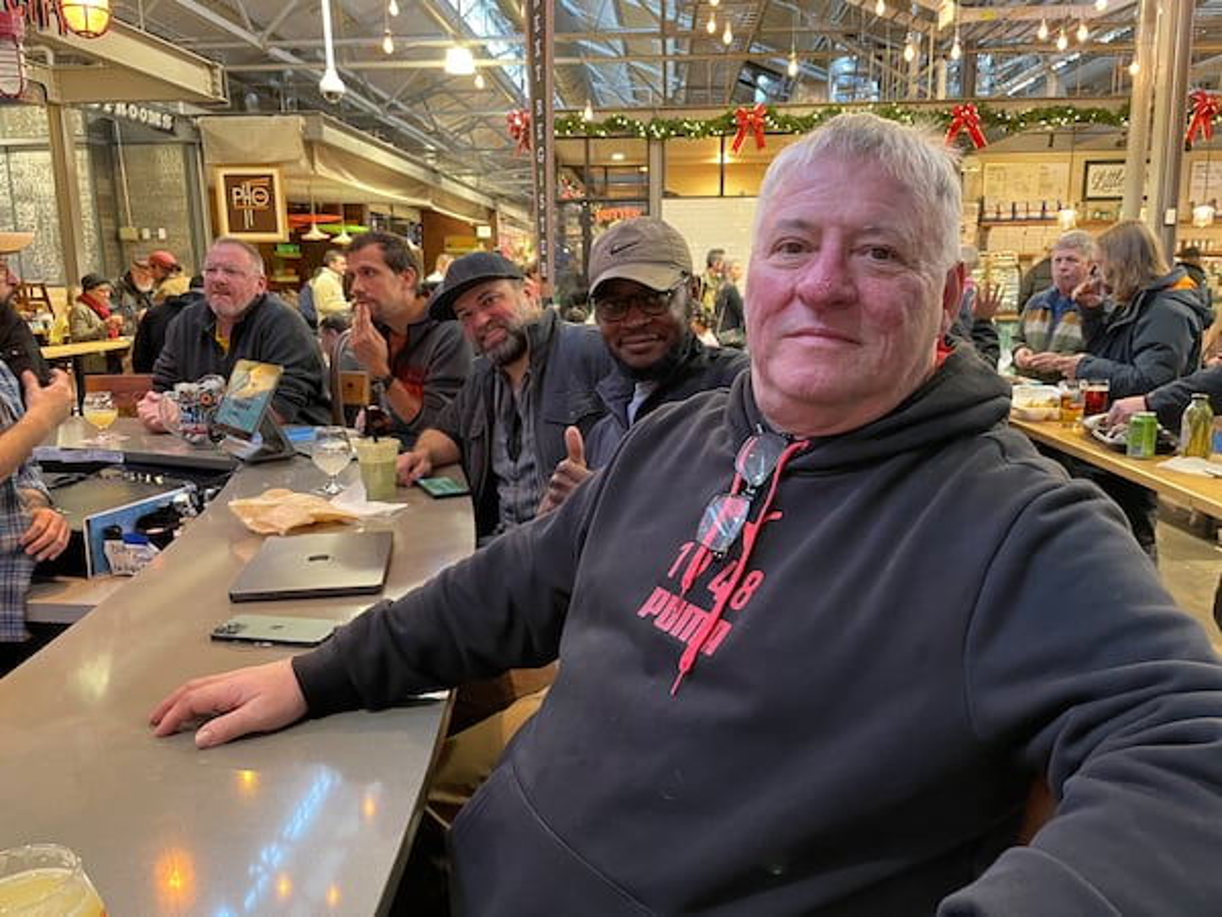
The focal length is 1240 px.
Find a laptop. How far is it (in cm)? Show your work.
Location: (316, 567)
Edges: (235, 579), (390, 555)
Apparent size = √((390 - 235)² + (579 - 555)²) = 157 px
True size ≈ 24.3 cm
Distance = focal length × true size / apparent size = 1240 × 24.3 / 157 = 191.9 cm
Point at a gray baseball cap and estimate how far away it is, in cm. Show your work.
Location: (640, 253)
Edges: (591, 257), (691, 251)
Apparent size = √((691 - 591)² + (257 - 251)²) = 100 px
True size ≈ 19.8 cm
Distance = focal length × true size / apparent size = 1240 × 19.8 / 100 = 245.5 cm
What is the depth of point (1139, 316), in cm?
353.4
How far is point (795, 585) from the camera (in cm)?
139.6
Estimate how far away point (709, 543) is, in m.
1.480
